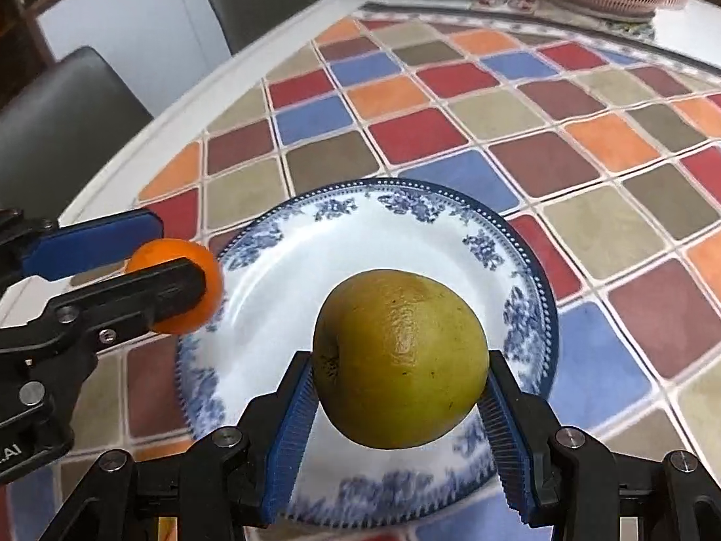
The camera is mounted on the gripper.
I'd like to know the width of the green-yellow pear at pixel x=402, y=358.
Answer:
4.7 centimetres
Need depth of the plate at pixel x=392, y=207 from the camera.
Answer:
26.6 centimetres
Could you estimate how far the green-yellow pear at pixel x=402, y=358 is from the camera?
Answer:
9.0 centimetres
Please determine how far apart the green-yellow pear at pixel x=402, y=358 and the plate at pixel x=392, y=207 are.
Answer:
18.4 centimetres
